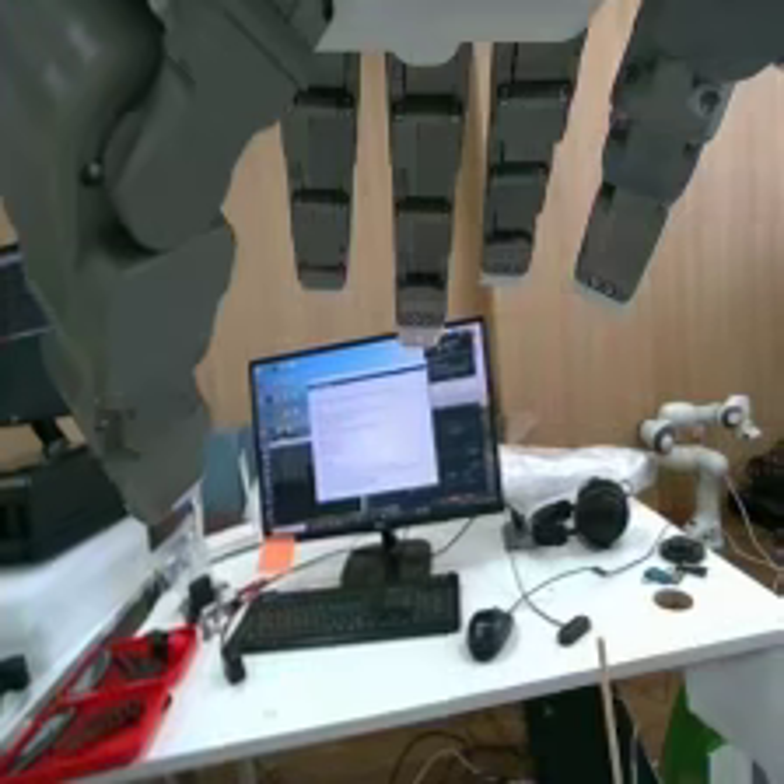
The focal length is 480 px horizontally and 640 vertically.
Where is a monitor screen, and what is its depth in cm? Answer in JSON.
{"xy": [372, 439], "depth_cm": 107.0}
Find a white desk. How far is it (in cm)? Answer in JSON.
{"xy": [323, 701], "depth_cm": 73.8}
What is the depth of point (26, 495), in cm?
100.2
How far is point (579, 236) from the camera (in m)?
2.54
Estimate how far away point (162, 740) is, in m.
0.72
